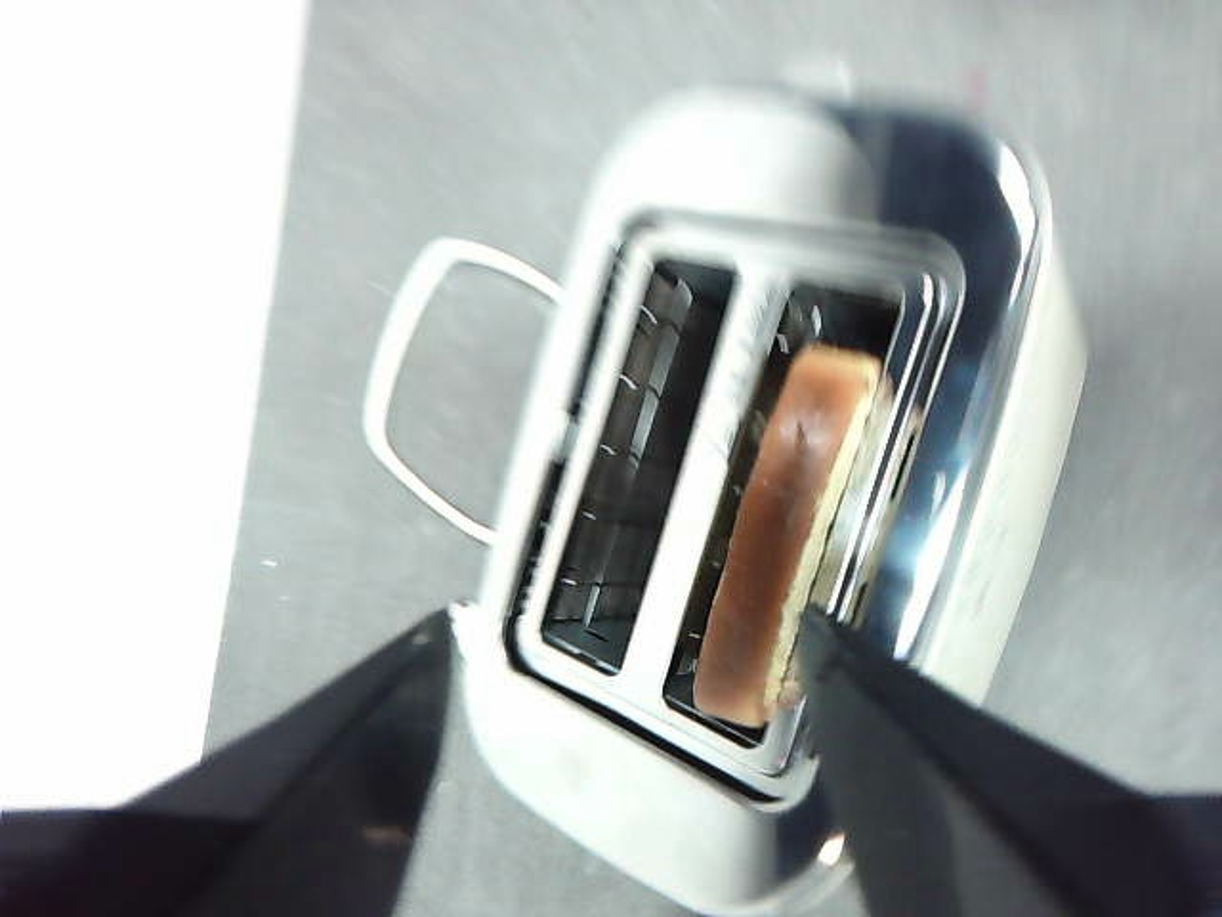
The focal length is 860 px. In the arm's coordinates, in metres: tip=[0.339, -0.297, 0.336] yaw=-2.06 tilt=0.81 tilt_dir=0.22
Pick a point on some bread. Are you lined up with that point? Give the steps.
Bread: at (793, 537)
Where the gripper would land, going straight down: (949, 643)
Gap right in the image: about -0.017 m
Gap up in the image: about 0.027 m
Image right, in the arm's axes = (cos(yaw), sin(yaw)) = (cos(-2.06), sin(-2.06)) = (-0.470, -0.883)
Image up, in the arm's axes = (-sin(yaw), cos(yaw)) = (0.883, -0.470)
Move = gap right * image right + gap up * image up = -0.017 * (-0.470, -0.883) + 0.027 * (0.883, -0.470) = (0.032, 0.002) m
New position = tip + move = (0.339, -0.297) + (0.032, 0.002) = (0.371, -0.295) m
Distance to move = sqrt(0.032^2 + 0.002^2) = 0.032 m
Lined up (within 0.02 m)? 0.032 >= 0.02, so no
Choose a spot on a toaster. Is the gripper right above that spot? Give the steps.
Toaster: at (993, 480)
Where the gripper would land, going straight down: (949, 643)
Gap right in the image: about 0.024 m
Gap up in the image: about 0.047 m
Image right, in the arm's axes = (cos(yaw), sin(yaw)) = (cos(-2.06), sin(-2.06)) = (-0.470, -0.883)
Image up, in the arm's axes = (-sin(yaw), cos(yaw)) = (0.883, -0.470)
Move = gap right * image right + gap up * image up = 0.024 * (-0.470, -0.883) + 0.047 * (0.883, -0.470) = (0.030, -0.043) m
New position = tip + move = (0.339, -0.297) + (0.030, -0.043) = (0.369, -0.340) m
Distance to move = sqrt(0.030^2 + (-0.043)^2) = 0.052 m
Lined up (within 0.02 m)? 0.052 >= 0.02, so no
